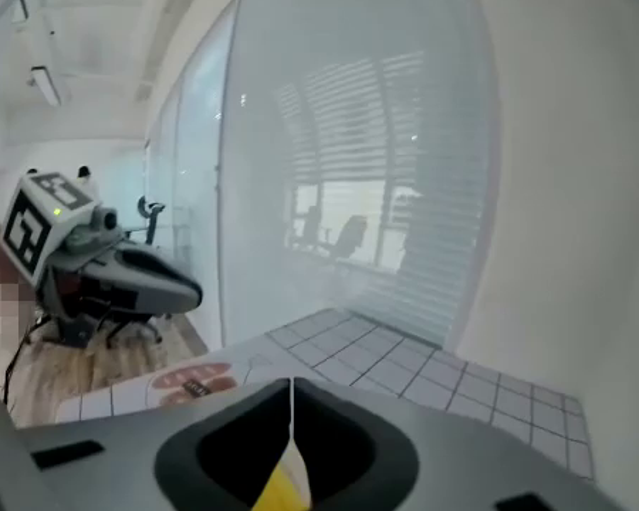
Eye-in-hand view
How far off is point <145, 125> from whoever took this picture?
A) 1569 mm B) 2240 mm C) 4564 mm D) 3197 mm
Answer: D) 3197 mm
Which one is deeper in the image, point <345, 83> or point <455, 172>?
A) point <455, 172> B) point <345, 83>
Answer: B) point <345, 83>
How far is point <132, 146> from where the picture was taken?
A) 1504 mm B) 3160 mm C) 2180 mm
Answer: B) 3160 mm
